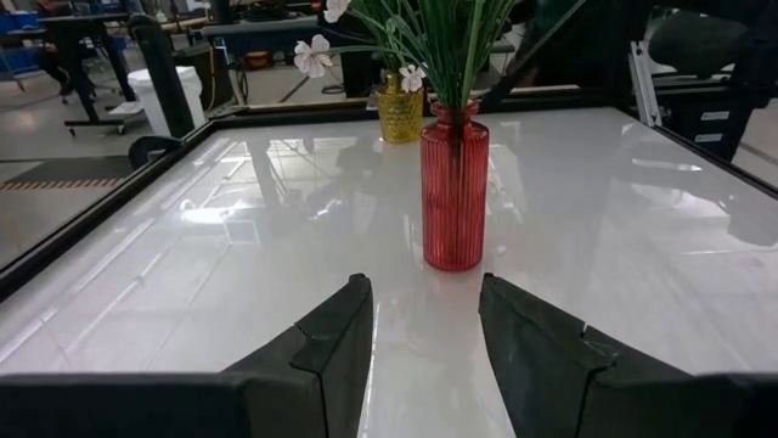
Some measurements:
> Need to align with the bloom seen at column 311, row 59: what's my horizontal and vertical correction? A rough figure will do.
3 in left, then 3 in up
